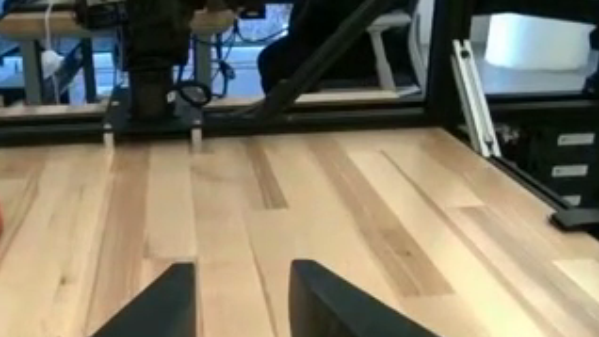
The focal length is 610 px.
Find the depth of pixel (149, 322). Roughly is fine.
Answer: Its depth is about 8 cm.
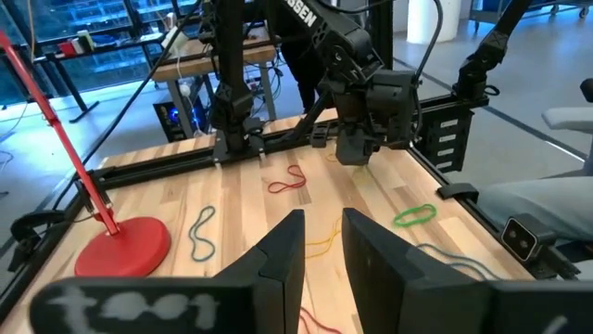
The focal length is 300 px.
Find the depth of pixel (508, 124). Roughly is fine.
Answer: Its depth is about 249 cm.
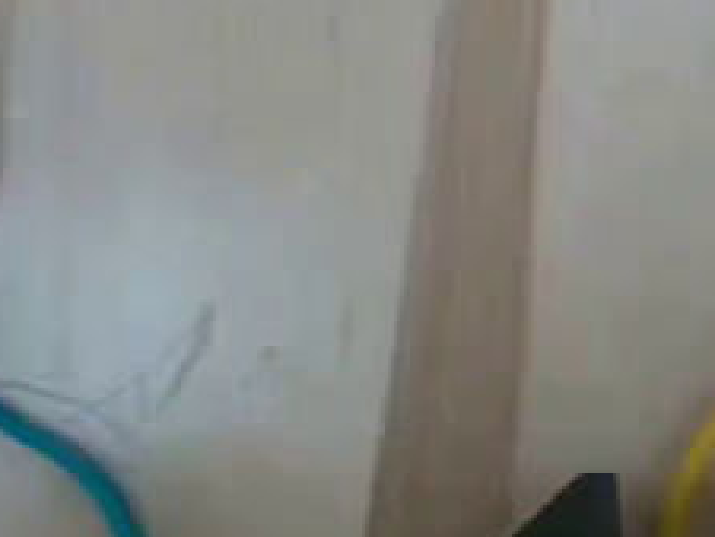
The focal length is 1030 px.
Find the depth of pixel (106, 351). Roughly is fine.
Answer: Its depth is about 10 cm.
